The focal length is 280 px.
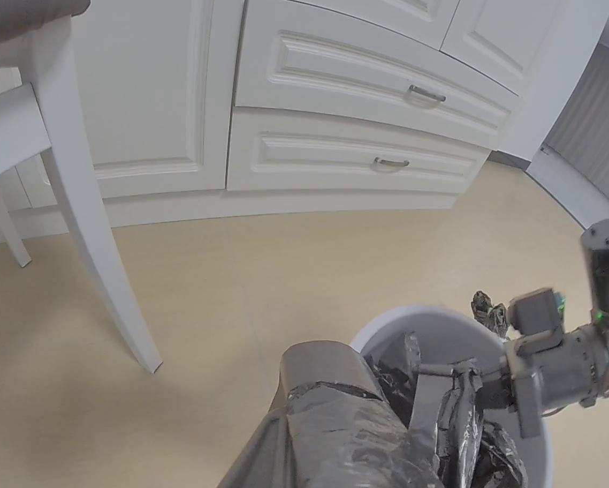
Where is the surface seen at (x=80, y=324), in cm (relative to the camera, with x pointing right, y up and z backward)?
(-37.4, -12.8, -36.8)

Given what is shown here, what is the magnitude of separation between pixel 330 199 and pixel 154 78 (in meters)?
0.479

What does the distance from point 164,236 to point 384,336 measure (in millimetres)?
496

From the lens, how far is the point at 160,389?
1.111ft

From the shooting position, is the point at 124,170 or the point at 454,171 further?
the point at 454,171

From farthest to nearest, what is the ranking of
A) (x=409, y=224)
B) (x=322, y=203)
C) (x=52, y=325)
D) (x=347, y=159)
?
1. (x=409, y=224)
2. (x=322, y=203)
3. (x=347, y=159)
4. (x=52, y=325)

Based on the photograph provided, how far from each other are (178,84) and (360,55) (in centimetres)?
31.4

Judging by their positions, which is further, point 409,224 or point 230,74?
point 409,224

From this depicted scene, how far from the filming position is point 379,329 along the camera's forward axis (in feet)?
0.726

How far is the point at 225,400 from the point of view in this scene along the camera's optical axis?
0.354 meters

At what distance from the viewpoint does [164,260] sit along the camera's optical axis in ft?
1.665

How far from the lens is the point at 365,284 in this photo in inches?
23.20

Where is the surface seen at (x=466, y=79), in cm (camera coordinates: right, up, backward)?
(37.4, 38.5, -54.3)

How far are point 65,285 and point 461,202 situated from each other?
4.158 ft

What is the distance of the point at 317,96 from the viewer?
48.0cm

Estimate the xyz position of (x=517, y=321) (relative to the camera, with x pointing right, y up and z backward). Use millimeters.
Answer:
(168, -57, -181)

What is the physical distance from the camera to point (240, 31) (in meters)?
0.364

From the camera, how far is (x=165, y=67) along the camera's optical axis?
0.361 m

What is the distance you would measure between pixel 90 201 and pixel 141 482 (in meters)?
0.346

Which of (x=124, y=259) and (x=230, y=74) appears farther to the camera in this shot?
(x=124, y=259)

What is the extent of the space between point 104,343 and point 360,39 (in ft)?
2.166

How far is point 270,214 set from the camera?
680 mm

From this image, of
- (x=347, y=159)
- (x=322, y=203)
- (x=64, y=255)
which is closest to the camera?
(x=64, y=255)
